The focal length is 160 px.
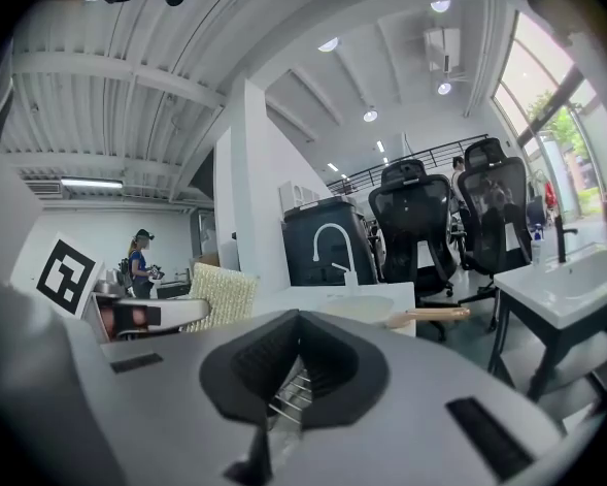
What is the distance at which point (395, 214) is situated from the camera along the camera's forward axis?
876 millimetres

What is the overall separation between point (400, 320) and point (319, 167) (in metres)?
6.465

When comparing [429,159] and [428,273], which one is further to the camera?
[429,159]

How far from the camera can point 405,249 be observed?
89.5 centimetres

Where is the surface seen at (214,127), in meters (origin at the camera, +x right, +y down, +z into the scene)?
(-1.071, -1.382, 1.447)

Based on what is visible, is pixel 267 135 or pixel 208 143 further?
pixel 208 143

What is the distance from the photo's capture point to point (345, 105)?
4202 millimetres

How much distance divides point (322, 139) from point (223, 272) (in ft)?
22.204

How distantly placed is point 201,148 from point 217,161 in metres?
0.472

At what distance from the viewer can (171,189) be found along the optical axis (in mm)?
2582

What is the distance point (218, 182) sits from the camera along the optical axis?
5.415 ft

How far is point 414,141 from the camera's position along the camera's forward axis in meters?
4.114

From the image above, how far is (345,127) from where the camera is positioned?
4.939 metres

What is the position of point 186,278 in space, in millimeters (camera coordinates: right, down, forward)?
(-1667, 513, 1888)

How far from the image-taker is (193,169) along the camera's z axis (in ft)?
7.035

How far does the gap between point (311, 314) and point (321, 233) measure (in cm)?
92.6

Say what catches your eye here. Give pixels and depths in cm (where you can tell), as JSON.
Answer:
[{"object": "scrubber", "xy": [220, 295], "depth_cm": 19.1}, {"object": "pan", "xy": [357, 309]}]
